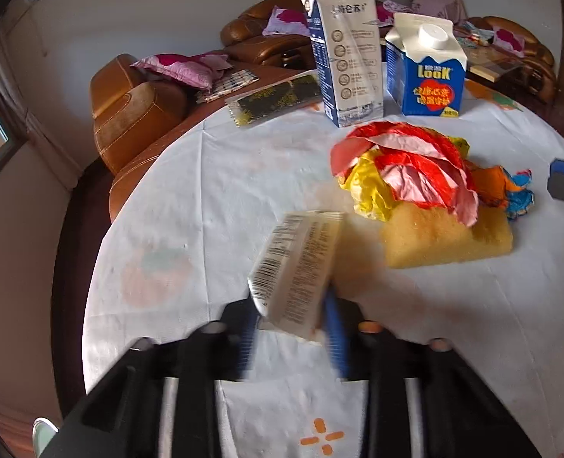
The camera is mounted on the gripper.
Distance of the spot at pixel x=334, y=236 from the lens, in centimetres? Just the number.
12.7
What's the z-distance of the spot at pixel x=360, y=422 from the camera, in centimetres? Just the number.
8.2
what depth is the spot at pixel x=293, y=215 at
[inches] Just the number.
5.7
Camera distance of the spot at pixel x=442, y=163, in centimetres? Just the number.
8.4
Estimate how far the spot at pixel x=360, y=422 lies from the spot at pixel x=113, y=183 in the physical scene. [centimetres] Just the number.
99.5
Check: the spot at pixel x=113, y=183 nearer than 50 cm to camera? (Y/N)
N.
